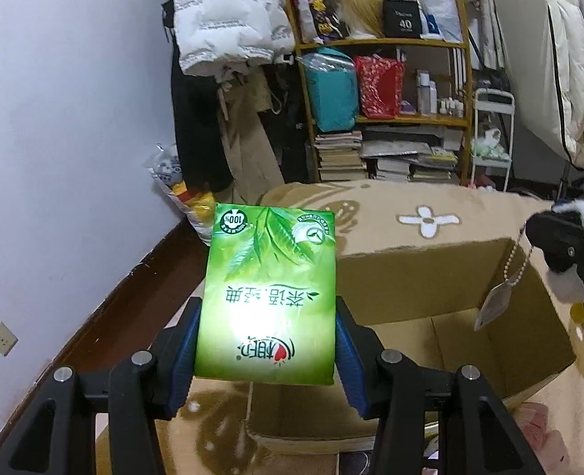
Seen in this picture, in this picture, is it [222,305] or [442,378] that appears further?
[222,305]

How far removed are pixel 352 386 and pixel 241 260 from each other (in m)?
0.061

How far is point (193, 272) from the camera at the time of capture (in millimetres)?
1144

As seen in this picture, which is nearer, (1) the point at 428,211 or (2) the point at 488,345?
(2) the point at 488,345

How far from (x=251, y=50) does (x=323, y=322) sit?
0.820 m

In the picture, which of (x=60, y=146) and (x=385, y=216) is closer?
(x=385, y=216)

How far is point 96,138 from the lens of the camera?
768 mm

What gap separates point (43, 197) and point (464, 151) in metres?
1.594

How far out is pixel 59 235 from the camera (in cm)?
68.7

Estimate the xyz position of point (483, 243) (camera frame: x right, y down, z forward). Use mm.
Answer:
(183, 6, 221)

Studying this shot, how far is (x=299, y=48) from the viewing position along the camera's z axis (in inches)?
35.33

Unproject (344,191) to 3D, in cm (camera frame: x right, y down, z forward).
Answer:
(11.1, -9.7, 58.0)

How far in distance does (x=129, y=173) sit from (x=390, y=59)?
1.108m

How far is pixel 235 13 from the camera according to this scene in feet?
2.005

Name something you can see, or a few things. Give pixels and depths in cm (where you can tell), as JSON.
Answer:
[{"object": "open cardboard box", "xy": [509, 338]}, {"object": "green tissue pack", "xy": [267, 289], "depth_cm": 10.2}, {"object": "paper tag", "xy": [494, 305]}]

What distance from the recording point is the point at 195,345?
0.298 feet

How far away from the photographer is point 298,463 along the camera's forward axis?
18.8 centimetres

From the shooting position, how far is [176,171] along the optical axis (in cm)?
99.4
